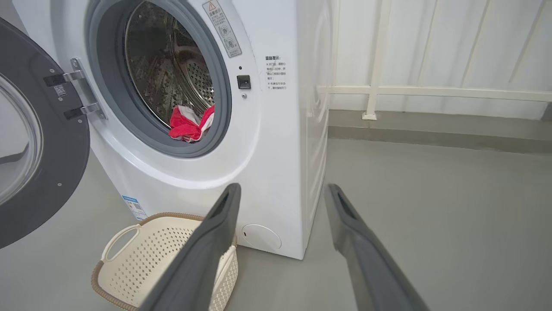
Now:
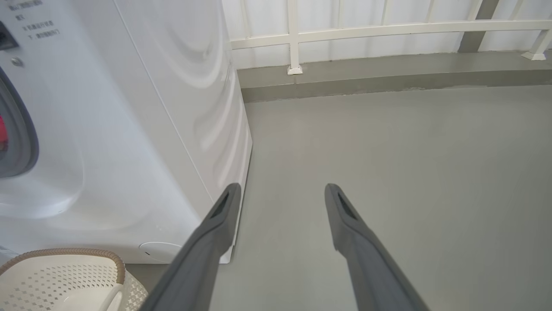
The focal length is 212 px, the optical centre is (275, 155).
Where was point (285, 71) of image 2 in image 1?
[360, 116]
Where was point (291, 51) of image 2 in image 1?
[369, 100]
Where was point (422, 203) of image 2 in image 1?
[488, 255]
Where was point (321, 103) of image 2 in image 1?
[391, 148]
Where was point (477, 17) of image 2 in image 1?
out of view
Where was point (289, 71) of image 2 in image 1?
[363, 117]
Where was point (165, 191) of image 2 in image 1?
[290, 186]
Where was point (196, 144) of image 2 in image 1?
[309, 160]
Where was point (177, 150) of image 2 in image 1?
[304, 160]
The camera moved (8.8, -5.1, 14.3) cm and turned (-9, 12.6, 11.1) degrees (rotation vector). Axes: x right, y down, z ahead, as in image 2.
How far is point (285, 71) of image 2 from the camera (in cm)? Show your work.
Same point in image 1: (360, 116)
Lens distortion: small
Corrected for the turn = (360, 116) rotated by (9, -12.6, -11.1) degrees = (300, 72)
Shift in x = 300 − 285 = 15 px
Pixels from centre = 300 − 275 = 25 px
Depth = (focal length × move right − pixels from centre × move ahead) / shift = (212 × 8.8 − 25 × 14.3) / 15 = (1865.6 − 357.5) / 15 = 1508.1 / 15 = 100.5 cm
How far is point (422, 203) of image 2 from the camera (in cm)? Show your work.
Same point in image 1: (488, 255)
Lens distortion: too large to triangulate
Depth ≈ 51.6 cm
